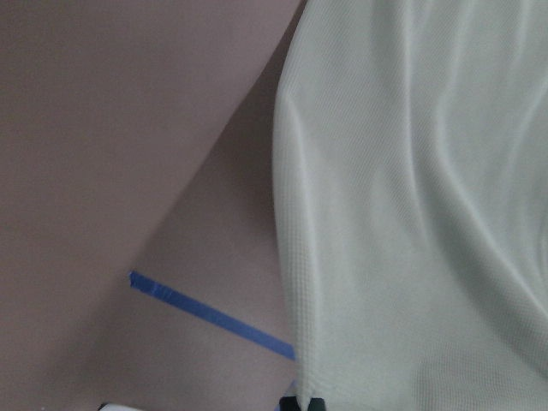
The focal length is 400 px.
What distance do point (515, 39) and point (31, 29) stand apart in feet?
1.131

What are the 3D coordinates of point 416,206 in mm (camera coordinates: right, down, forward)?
(106, -1, 296)

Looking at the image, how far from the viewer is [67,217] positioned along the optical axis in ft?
0.808

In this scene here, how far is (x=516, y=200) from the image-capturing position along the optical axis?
337mm

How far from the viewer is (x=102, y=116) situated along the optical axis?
24.2 centimetres

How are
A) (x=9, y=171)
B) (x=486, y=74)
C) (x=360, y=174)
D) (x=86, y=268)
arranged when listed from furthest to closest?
(x=486, y=74) → (x=360, y=174) → (x=86, y=268) → (x=9, y=171)

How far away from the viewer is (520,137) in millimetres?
331

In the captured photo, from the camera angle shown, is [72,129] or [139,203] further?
[139,203]

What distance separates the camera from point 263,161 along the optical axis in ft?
0.914

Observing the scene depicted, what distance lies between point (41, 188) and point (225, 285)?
134mm

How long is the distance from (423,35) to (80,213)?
0.864ft

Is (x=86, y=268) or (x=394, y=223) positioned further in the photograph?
(x=394, y=223)

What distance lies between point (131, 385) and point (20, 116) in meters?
0.188

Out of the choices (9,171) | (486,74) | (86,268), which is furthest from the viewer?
(486,74)

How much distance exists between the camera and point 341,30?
0.879 feet

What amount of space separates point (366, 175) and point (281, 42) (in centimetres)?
10.7

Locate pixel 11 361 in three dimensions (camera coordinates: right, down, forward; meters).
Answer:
(-0.169, 0.099, 0.254)

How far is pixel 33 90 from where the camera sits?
22.8 centimetres

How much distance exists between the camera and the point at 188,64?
252 mm

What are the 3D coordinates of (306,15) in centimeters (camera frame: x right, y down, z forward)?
(2.1, -12.7, 26.4)

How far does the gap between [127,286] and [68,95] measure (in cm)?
12.4

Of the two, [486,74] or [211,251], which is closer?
[211,251]

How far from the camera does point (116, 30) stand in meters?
0.235
